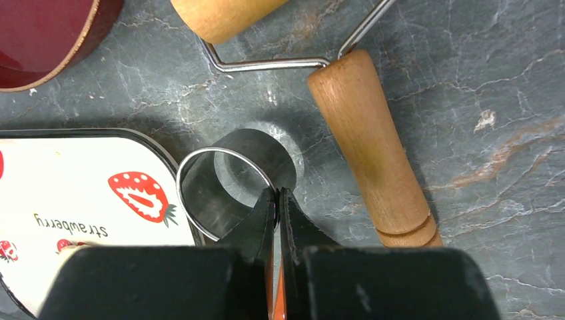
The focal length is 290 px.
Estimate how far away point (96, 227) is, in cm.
27.7
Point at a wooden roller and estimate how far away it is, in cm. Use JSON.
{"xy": [344, 85], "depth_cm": 11.5}
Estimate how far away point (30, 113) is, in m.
0.244
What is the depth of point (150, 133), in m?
0.206
